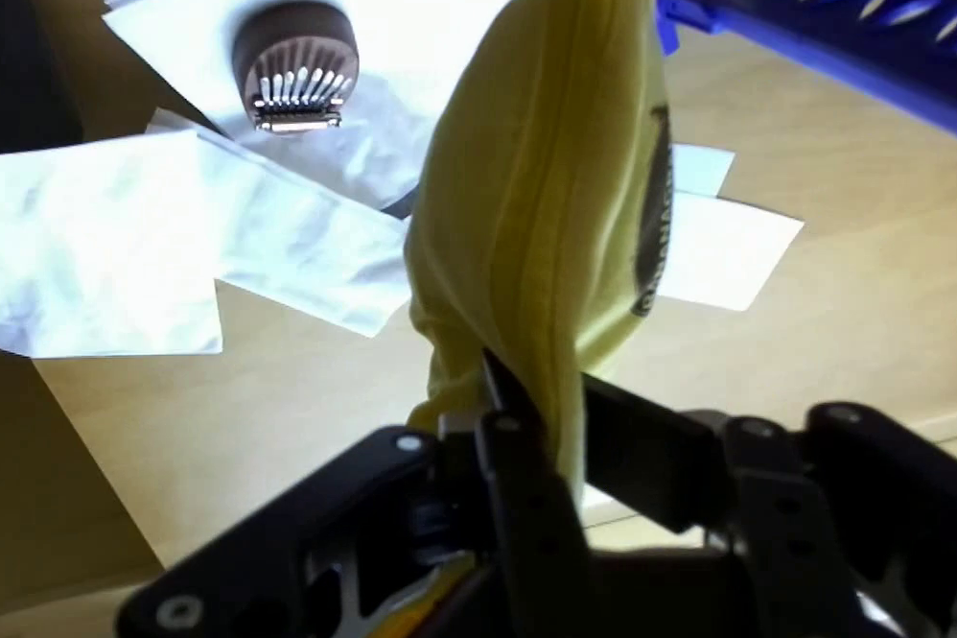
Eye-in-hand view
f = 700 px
* **lens-to-soft yellow cloth banana distance:** 13.5 centimeters
* **range the little thumb piano near (297, 67) to the soft yellow cloth banana near (548, 196):** 18.3 centimeters
* **width (the little thumb piano):** 5.1 centimeters
* **viewer distance to the little thumb piano:** 28.6 centimeters
